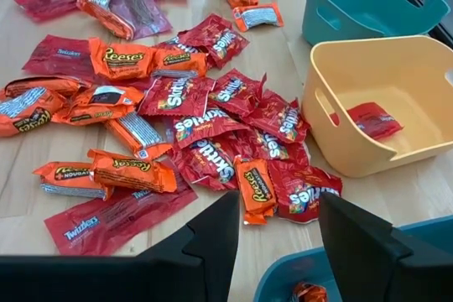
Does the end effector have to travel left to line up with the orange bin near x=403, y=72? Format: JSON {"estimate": false}
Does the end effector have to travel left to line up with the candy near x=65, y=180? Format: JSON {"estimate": true}
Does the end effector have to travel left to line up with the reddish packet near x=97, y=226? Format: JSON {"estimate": true}
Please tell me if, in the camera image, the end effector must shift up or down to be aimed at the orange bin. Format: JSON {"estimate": "up"}
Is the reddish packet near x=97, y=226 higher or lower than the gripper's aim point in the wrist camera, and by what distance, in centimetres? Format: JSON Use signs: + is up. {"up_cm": -7.6}
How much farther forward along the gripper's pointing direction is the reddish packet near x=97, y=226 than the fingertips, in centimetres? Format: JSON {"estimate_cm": 8.7}
